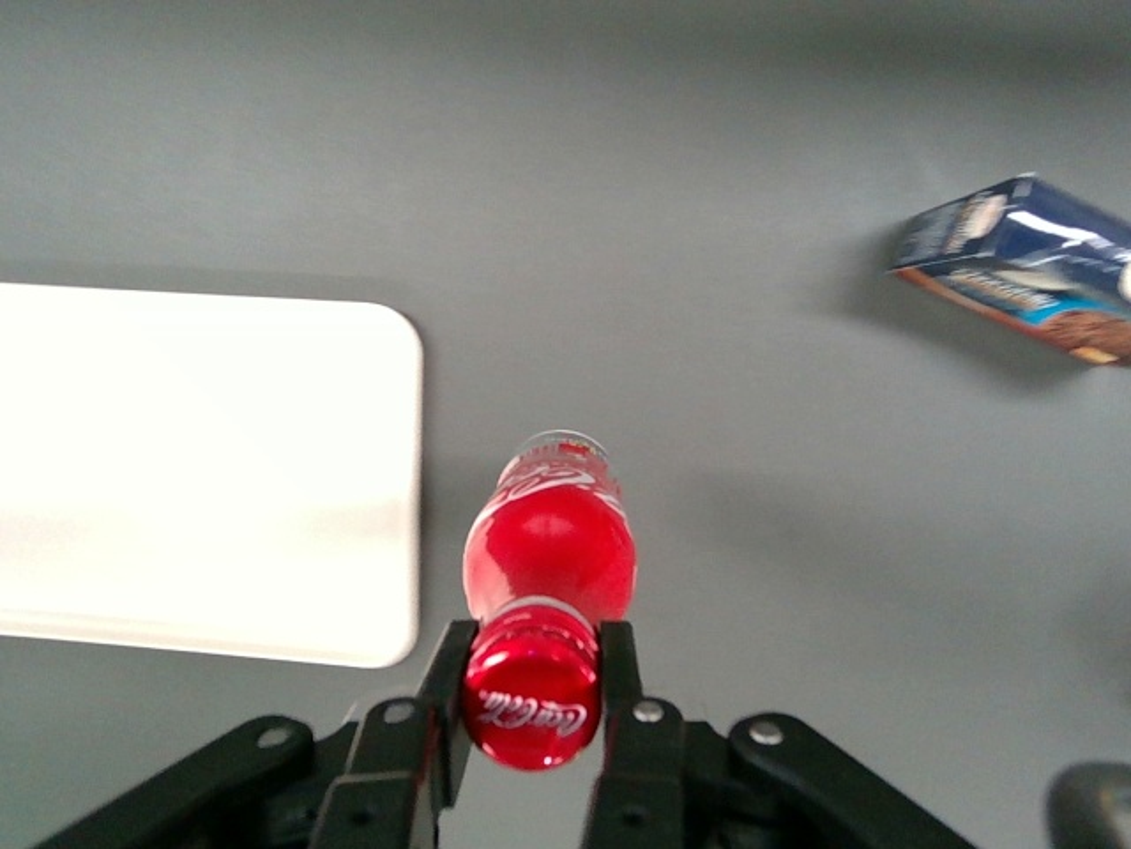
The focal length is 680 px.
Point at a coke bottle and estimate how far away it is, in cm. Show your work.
Position in the image: (552, 552)
Opposite edges: (467, 600), (630, 600)
Apparent size = 630 - 467 = 163 px
Real size ~ 4.5 cm
Depth = focal length * real size / apparent size = 680 * 4.5 / 163 = 18.8 cm
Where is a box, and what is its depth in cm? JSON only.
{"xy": [1018, 252], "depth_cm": 33.3}
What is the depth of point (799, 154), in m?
0.450
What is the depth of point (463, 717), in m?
0.132
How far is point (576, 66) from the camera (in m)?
0.452
